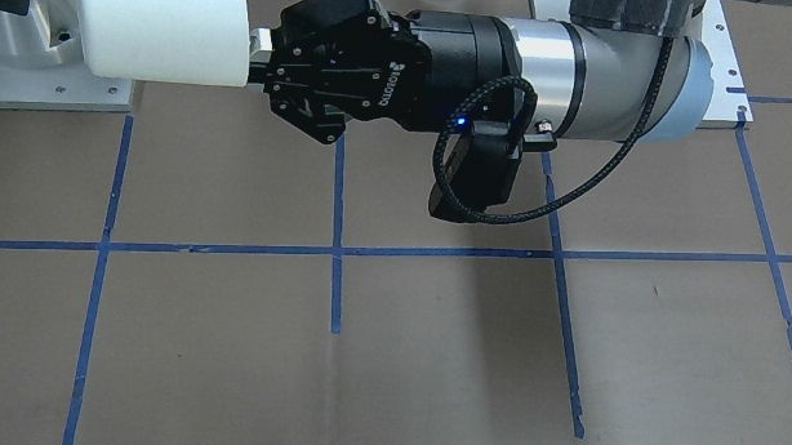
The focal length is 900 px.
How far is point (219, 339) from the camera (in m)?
0.91
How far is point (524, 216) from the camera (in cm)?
101.6
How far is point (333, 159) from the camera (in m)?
1.03
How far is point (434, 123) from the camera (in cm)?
56.9
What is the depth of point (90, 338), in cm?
90.5
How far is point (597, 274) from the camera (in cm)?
97.4
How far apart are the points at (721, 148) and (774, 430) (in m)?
0.36
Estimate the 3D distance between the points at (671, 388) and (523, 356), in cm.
15.2
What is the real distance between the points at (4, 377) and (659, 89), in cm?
65.7
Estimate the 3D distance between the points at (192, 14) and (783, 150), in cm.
82.7
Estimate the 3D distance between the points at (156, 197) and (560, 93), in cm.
56.2
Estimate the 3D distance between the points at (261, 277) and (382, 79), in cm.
43.6
